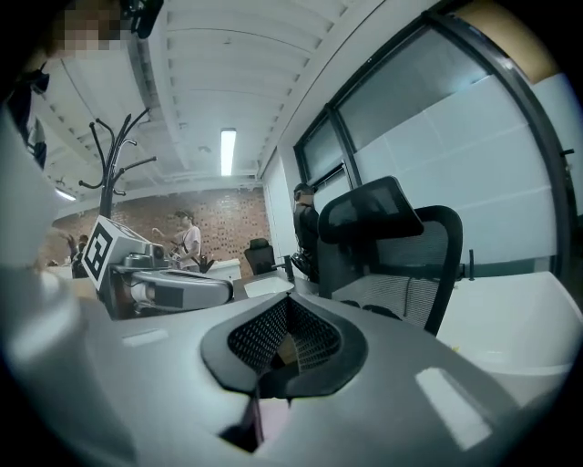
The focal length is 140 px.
depth from camera for the point at 325,246 Answer: Approximately 0.56 m.
Distance between the point at 325,246 and the point at 227,268 please Answer: About 2.31 m apart.
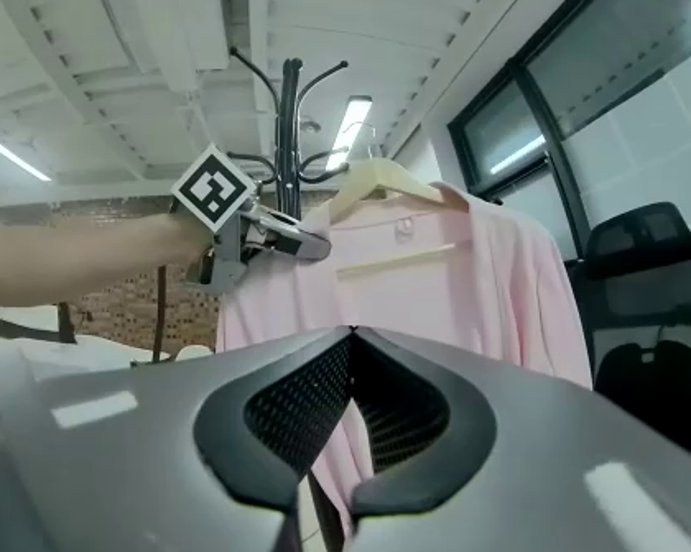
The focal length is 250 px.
depth from camera for the point at 166,101 Answer: Approximately 1.69 m.
Distance between the point at 428,170 and the point at 463,163 please Answer: About 0.36 m apart.
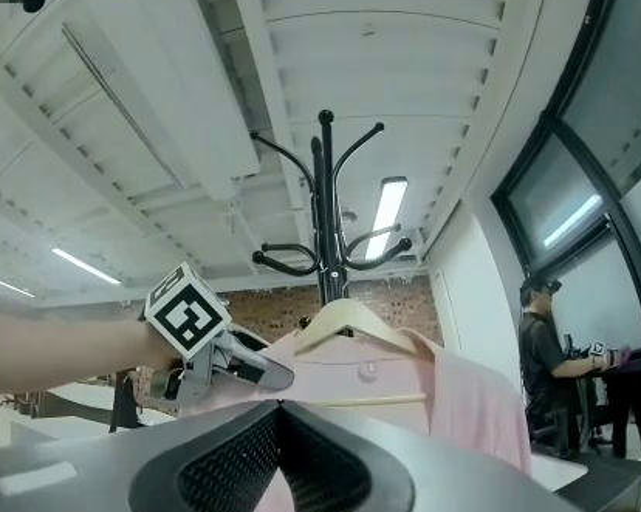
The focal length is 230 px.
depth from camera for the point at 316,189 Answer: Approximately 0.49 m.
Distance between the point at 332,376 and the point at 226,177 please Answer: About 1.70 m apart.
